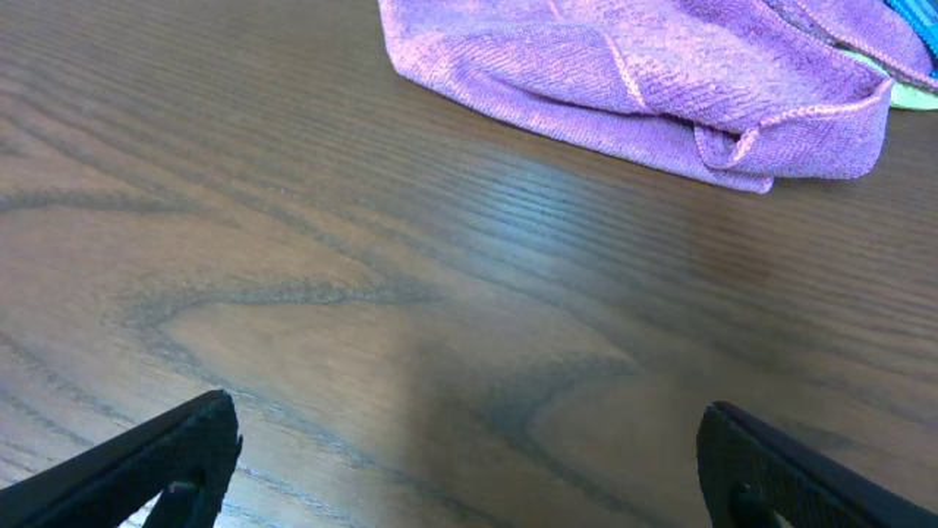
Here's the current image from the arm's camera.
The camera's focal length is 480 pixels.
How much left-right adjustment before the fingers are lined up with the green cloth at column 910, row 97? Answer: right by 22.3 centimeters
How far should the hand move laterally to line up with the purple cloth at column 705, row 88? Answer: right by 9.6 centimeters
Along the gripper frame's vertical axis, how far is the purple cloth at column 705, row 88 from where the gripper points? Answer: up by 5.6 centimeters
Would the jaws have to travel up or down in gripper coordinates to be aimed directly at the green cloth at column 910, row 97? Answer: up
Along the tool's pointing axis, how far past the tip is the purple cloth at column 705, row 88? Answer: 13.0 centimeters
